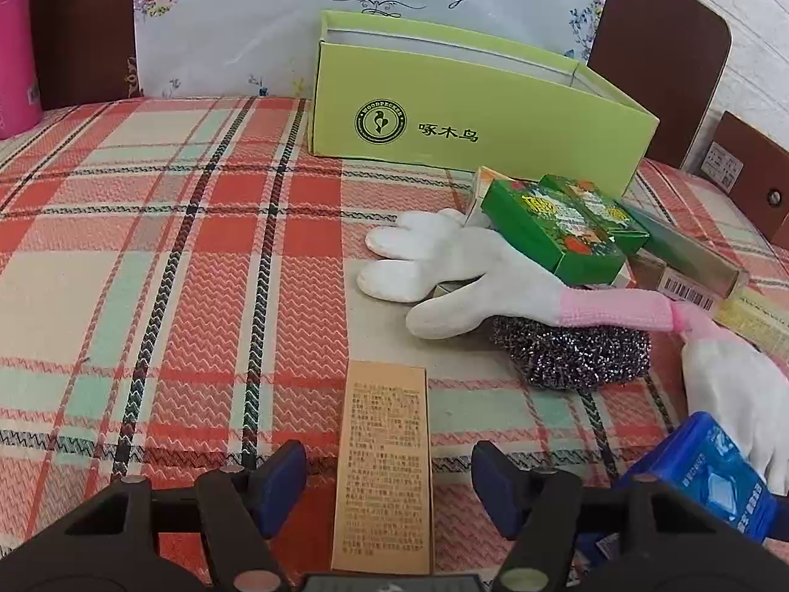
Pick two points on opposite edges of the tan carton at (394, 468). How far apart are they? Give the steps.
Physical size ~ 2.9 cm
Edges: (337, 465), (431, 470)
Size in pixels = sqrt((431 - 337)**2 + (470 - 465)**2) = 94 px
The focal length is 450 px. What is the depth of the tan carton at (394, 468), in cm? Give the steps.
Depth = focal length * physical size / size in pixels = 450 * 2.9 / 94 = 13.9 cm
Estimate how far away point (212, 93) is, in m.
0.398
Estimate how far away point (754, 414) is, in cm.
16.8
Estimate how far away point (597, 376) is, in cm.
18.6
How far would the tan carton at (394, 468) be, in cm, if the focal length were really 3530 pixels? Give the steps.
Depth = focal length * physical size / size in pixels = 3530 * 2.9 / 94 = 108.9 cm
